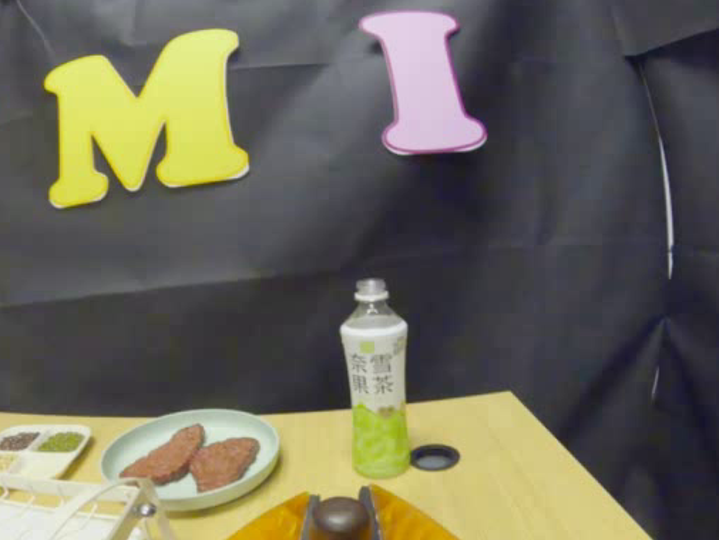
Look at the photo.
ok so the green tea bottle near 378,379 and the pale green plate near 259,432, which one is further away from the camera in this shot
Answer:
It's the pale green plate.
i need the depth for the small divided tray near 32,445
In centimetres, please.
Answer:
Roughly 43.1 cm.
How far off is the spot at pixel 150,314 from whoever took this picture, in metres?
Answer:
That's 0.662 m.
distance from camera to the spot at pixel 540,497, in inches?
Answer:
About 13.2 in from the camera.
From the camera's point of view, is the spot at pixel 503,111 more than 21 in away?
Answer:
yep
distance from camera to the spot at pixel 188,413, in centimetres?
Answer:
53.1 cm, roughly.
